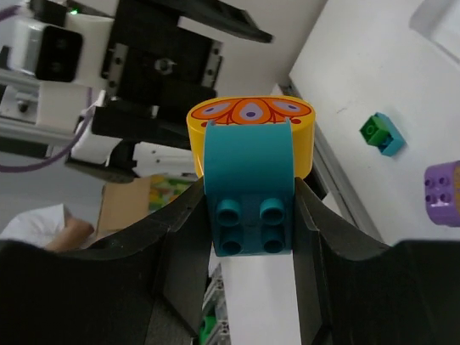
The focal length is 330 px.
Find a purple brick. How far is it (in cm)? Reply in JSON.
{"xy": [456, 187], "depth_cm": 31.5}
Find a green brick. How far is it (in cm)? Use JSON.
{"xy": [374, 132], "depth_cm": 48.3}
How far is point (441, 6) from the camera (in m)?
0.455
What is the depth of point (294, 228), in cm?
11.5
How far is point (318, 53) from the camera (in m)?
0.753
